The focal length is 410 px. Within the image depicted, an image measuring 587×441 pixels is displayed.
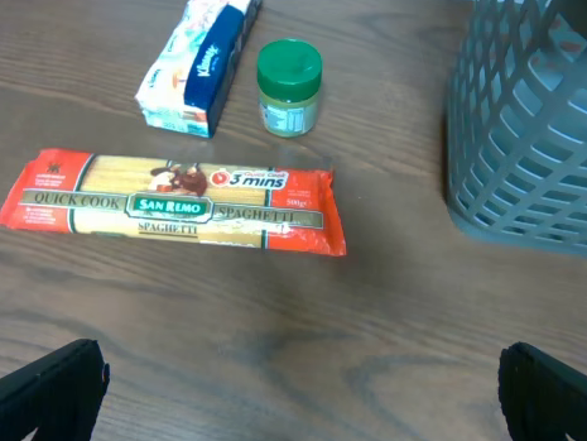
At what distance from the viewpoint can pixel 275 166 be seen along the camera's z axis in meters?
0.446

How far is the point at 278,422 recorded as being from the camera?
330 mm

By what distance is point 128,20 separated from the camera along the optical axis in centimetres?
54.8

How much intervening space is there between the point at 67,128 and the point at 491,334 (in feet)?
1.603

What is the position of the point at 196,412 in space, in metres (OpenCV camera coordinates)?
(-0.078, 0.155, 0.331)

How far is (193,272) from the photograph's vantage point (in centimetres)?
38.6

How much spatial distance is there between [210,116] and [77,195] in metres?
0.151

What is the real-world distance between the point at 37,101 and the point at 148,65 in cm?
13.3

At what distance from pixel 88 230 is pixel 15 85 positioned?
240 millimetres

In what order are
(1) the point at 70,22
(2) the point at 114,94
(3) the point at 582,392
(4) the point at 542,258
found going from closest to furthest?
1. (3) the point at 582,392
2. (4) the point at 542,258
3. (2) the point at 114,94
4. (1) the point at 70,22

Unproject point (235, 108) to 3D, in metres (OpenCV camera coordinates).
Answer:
(-0.068, -0.132, 0.483)

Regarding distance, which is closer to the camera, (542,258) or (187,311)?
(187,311)

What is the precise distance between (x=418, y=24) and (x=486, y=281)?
37.8 cm

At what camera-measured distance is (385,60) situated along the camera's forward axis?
53.2 centimetres

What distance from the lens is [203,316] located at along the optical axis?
0.368 m

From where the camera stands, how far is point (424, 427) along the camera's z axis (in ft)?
1.090

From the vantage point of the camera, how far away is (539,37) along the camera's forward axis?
229 millimetres

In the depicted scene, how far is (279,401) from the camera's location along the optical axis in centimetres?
33.7

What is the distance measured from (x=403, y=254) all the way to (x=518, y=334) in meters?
0.125

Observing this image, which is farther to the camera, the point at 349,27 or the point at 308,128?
the point at 349,27

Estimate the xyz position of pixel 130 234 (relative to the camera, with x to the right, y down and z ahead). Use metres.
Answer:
(-0.153, 0.013, 0.387)

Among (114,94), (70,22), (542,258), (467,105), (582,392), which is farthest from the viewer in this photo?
(70,22)
